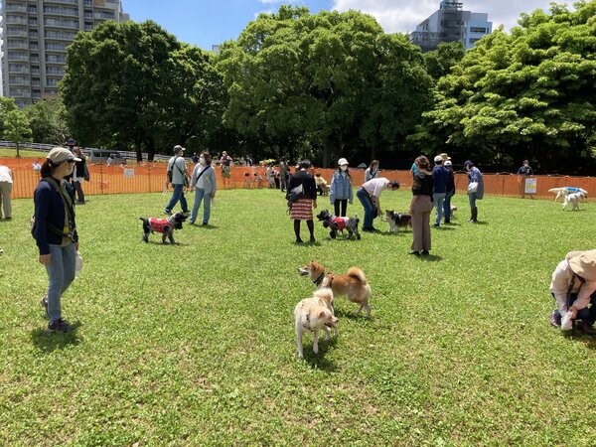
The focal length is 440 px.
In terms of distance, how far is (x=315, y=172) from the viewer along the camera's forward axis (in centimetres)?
2233

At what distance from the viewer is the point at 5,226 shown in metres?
9.42

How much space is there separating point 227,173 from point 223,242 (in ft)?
45.5

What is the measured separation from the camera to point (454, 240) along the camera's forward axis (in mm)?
9336

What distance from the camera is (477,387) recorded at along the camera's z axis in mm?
3535

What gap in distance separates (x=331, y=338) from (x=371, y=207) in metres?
6.09

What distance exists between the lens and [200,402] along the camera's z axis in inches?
127

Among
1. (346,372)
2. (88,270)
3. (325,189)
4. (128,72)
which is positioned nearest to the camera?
(346,372)

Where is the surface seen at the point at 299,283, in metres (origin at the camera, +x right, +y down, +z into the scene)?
(0.02, 0.83, 6.02)

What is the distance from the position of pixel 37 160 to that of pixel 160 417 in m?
19.0

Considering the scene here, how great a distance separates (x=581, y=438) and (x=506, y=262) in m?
4.88

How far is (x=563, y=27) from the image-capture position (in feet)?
81.5

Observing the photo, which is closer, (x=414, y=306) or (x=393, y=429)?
(x=393, y=429)

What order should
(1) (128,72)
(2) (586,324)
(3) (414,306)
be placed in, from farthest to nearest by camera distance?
(1) (128,72) > (3) (414,306) > (2) (586,324)

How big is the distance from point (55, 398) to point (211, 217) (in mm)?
8959

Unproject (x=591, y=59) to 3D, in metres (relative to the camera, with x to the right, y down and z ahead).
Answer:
(15.78, -8.84, 23.45)

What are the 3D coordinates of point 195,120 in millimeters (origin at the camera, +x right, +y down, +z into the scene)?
(-8831, -8831, 37469)

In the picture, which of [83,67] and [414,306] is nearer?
[414,306]

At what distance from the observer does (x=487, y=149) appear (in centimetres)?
2861

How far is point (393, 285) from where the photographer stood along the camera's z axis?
607cm

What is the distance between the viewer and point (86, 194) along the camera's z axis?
1661 cm

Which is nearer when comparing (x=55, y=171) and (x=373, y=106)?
(x=55, y=171)

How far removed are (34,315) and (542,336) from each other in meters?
5.34
